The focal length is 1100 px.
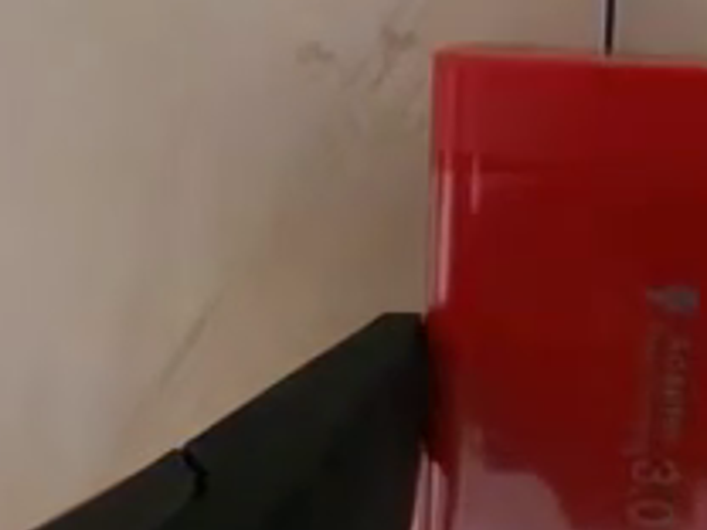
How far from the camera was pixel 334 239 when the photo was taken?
5.12 inches

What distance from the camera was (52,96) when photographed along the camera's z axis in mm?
132

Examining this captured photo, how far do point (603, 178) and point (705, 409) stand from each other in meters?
0.024

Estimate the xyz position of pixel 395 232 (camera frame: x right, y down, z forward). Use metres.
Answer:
(0.005, -0.004, 0.128)

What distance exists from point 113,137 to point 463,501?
0.059 m

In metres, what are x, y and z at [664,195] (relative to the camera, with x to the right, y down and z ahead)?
(0.028, -0.006, 0.097)

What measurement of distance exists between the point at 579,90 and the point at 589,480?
3.7 cm

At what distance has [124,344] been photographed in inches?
5.44

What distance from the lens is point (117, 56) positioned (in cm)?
13.0

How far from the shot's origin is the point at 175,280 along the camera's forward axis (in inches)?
5.31

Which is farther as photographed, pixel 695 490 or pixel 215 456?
pixel 695 490

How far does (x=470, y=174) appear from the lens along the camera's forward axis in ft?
0.328

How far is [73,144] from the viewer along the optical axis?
5.25 inches

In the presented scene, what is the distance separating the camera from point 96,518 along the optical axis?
2.78 inches

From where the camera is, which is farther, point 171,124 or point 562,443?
point 171,124

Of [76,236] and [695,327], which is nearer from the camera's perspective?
[695,327]

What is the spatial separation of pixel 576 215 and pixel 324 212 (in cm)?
3.9
